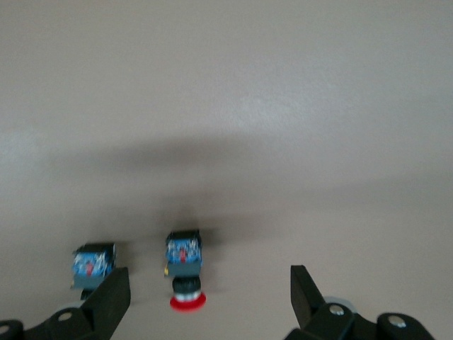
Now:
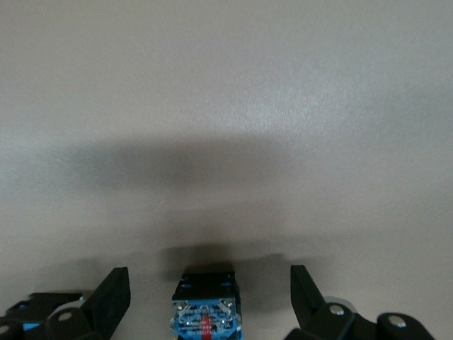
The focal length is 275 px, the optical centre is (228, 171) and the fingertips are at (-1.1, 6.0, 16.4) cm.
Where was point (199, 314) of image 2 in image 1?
[181, 249]
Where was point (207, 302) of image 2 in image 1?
[183, 242]
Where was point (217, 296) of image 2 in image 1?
[187, 238]
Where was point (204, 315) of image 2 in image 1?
[181, 249]
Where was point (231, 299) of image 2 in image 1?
[195, 239]
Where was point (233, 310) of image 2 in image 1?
[199, 246]
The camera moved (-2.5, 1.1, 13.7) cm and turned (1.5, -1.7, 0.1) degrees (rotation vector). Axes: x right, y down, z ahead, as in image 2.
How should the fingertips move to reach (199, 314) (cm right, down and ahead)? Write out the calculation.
Match in image 1: (181, 249)
Lens distortion: small
Without the rotation = (181, 249) rotated by (-1.5, 1.7, -0.1) degrees = (189, 257)
Disparity in y = 257 - 314 = -57 px
Pixels from centre = 257 - 171 = 86 px
Depth = (focal length * move down - pixels from centre * move ahead) / disparity = (275 * 1.1 - 86 * 13.7) / (-57) = (302.5 - 1178.2) / (-57) = -875.7 / (-57) = 15.4 cm
Right of the camera = (x - centre x) * depth / focal length = (199 - 228) * 15.4 / 275 = -1.6 cm
Down from the camera = (y - centre y) * depth / focal length = (314 - 171) * 15.4 / 275 = 8.0 cm
Offset = (right, down, depth) - fingertips = (-1.6, 8.0, 15.4) - (-1.1, 6.0, 16.4) = (-0.5, 2.0, -1.0) cm
Between the fingers? no
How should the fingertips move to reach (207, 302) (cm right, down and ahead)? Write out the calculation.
Match in image 1: (183, 242)
Lens distortion: small
Without the rotation = (183, 242) rotated by (-1.5, 1.7, -0.1) degrees = (191, 249)
Disparity in y = 249 - 302 = -53 px
Pixels from centre = 249 - 171 = 78 px
Depth = (focal length * move down - pixels from centre * move ahead) / disparity = (275 * 1.1 - 78 * 13.7) / (-53) = (302.5 - 1068.6) / (-53) = -766.1 / (-53) = 14.5 cm
Right of the camera = (x - centre x) * depth / focal length = (207 - 228) * 14.5 / 275 = -1.1 cm
Down from the camera = (y - centre y) * depth / focal length = (302 - 171) * 14.5 / 275 = 6.9 cm
Offset = (right, down, depth) - fingertips = (-1.1, 6.9, 14.5) - (-1.1, 6.0, 16.4) = (0.0, 0.9, -1.9) cm
Between the fingers? yes
